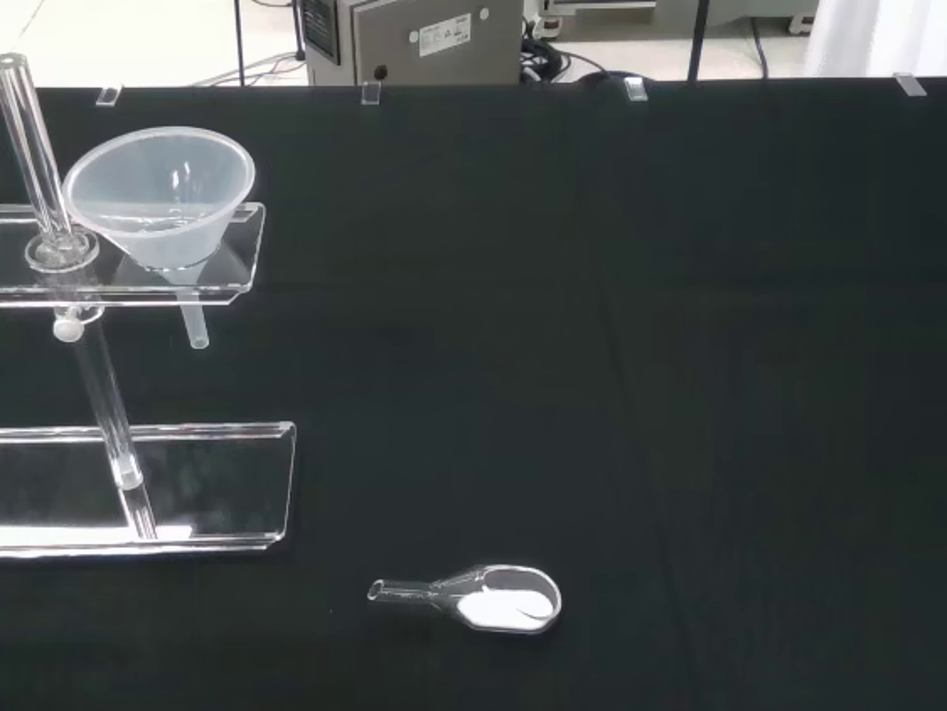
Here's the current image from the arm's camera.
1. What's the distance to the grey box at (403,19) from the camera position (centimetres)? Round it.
About 170 cm
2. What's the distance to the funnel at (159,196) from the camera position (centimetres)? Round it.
About 52 cm
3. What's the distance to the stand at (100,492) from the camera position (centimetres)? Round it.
About 64 cm
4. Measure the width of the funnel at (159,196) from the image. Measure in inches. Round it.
About 3 in
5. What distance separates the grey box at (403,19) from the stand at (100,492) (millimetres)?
About 1229 mm
